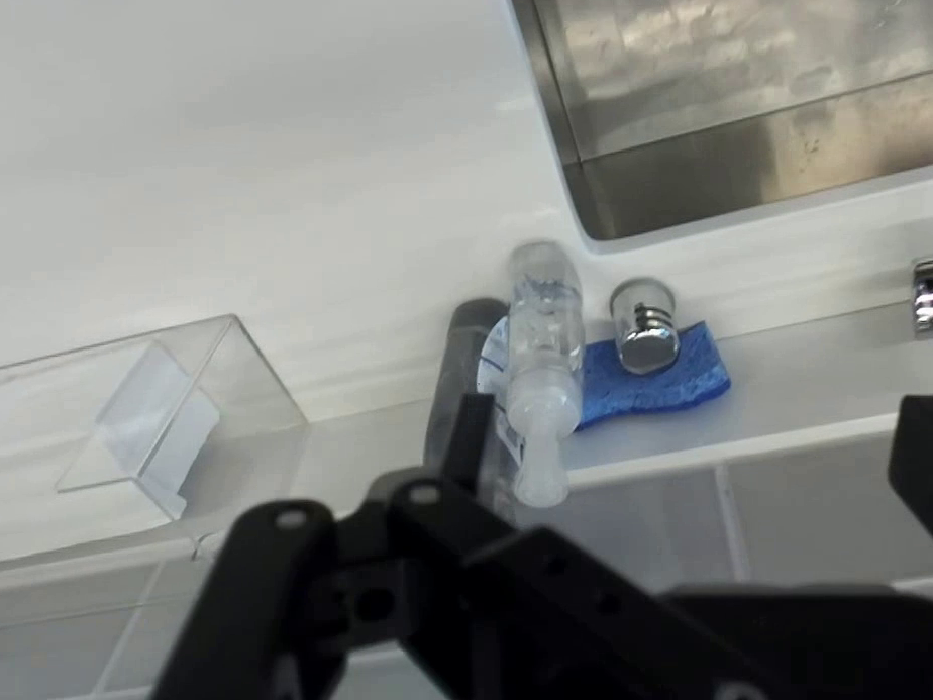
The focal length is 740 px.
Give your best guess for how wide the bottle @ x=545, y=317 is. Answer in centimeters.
I'd estimate 4.0 centimeters.
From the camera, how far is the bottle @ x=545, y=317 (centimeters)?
Roughly 45.3 centimeters from the viewpoint.
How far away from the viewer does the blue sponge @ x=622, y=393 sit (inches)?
Close to 19.2 inches.
